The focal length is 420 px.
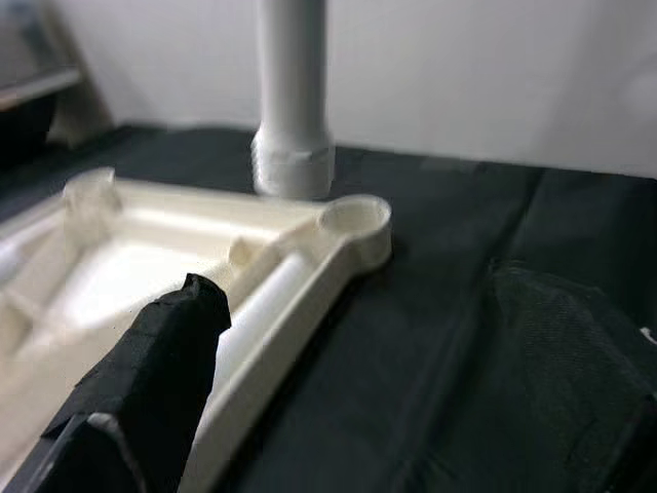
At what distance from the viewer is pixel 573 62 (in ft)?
1.171

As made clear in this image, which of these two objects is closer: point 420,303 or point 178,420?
point 178,420

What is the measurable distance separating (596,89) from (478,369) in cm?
28.5

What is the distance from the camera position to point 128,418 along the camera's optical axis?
60mm

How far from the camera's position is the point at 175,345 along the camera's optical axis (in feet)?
0.244

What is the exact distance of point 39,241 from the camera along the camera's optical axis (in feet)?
1.277

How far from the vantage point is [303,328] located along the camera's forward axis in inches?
9.84

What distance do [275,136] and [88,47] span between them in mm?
798

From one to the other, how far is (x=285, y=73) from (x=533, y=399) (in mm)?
165

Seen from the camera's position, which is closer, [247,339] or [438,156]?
[247,339]

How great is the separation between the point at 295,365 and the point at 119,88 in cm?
78.2

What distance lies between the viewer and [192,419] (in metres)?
0.079

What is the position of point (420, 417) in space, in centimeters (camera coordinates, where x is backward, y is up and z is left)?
(-20.5, -8.3, -4.3)

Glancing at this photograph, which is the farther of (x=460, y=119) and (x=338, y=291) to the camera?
(x=460, y=119)

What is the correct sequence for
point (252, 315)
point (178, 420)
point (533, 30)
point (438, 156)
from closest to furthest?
point (178, 420)
point (252, 315)
point (533, 30)
point (438, 156)

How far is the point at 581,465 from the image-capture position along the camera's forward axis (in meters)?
0.068

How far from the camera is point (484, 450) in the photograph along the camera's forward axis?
0.610 ft

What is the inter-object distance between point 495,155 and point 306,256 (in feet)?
0.850

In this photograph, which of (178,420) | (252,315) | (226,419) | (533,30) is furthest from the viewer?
(533,30)

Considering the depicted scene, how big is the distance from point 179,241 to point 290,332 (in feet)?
0.627

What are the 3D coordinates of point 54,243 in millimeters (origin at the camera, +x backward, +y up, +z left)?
(-383, 3, 254)

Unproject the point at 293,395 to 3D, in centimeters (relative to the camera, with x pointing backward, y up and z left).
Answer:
(-22.9, -8.1, 2.1)

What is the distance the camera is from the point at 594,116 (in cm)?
36.9
